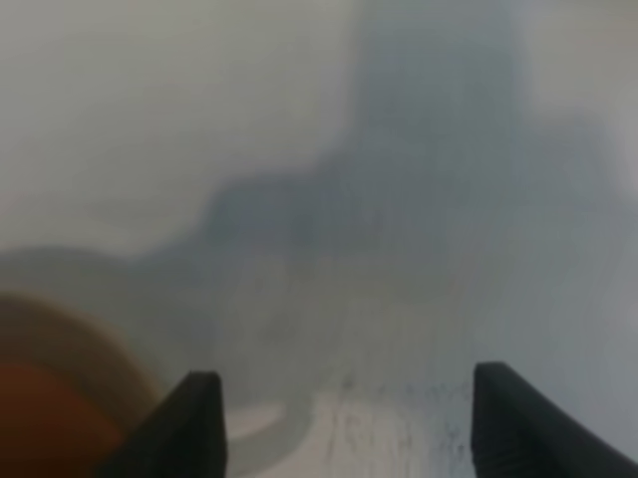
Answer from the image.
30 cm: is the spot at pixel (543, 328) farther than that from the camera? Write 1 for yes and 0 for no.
0

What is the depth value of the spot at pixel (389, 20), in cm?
Approx. 18.0 cm

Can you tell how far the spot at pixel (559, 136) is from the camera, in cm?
Approx. 18.6 cm

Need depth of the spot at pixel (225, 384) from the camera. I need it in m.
Approx. 0.164 m

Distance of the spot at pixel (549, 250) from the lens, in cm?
Approx. 18.3 cm

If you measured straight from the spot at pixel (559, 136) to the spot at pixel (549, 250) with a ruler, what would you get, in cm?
Approx. 3.5 cm

